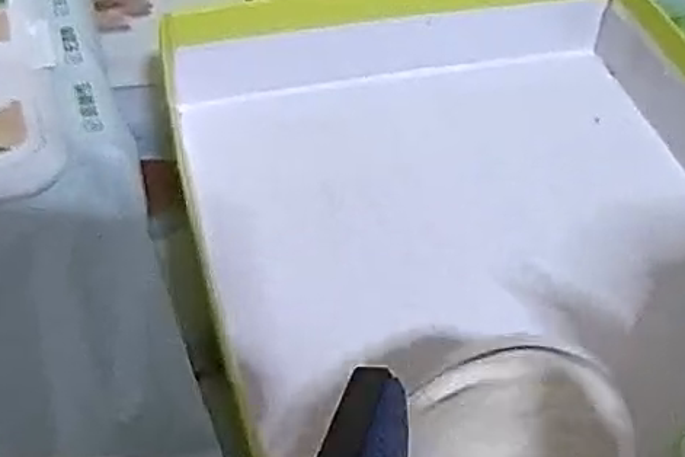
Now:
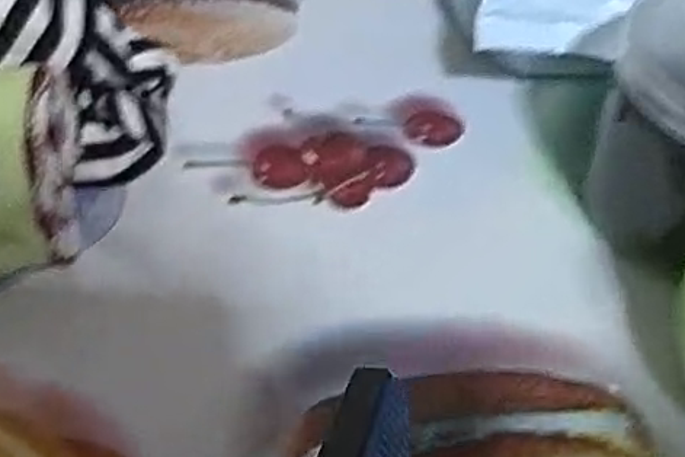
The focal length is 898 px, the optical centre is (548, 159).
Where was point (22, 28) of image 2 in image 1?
out of view
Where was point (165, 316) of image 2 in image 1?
out of view
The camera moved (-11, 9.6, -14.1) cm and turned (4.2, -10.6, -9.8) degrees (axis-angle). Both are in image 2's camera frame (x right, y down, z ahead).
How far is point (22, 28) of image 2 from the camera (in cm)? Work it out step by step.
In image 1: out of view, so can't triangulate
Depth by eye: about 19.2 cm
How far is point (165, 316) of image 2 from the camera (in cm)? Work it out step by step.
In image 1: out of view, so can't triangulate
Depth by eye: about 20.9 cm
